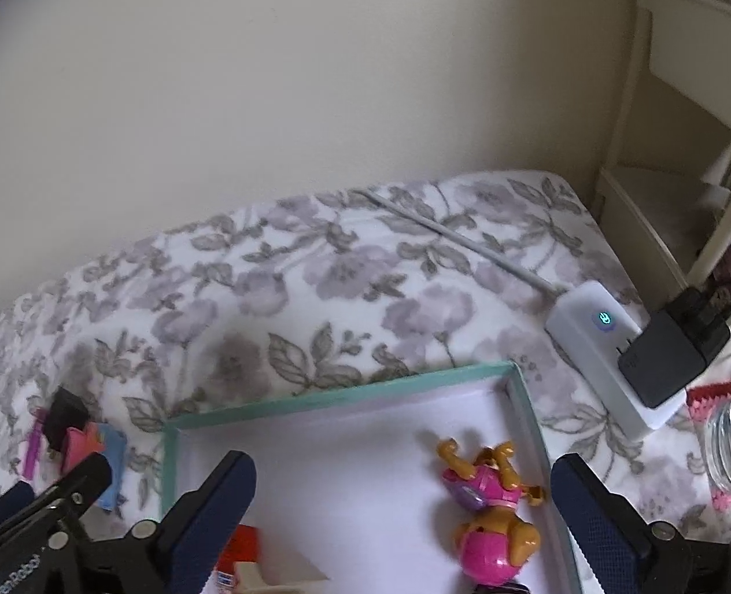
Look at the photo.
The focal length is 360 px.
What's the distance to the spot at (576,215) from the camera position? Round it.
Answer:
Around 32 centimeters.
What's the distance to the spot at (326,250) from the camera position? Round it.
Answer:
Around 32 centimeters.
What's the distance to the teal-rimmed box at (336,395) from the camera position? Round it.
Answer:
Around 20 centimeters.
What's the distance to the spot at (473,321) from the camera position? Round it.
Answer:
Around 25 centimeters.
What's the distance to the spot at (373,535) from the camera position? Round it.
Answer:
Around 17 centimeters.
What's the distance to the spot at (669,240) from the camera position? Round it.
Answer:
Around 42 centimeters.
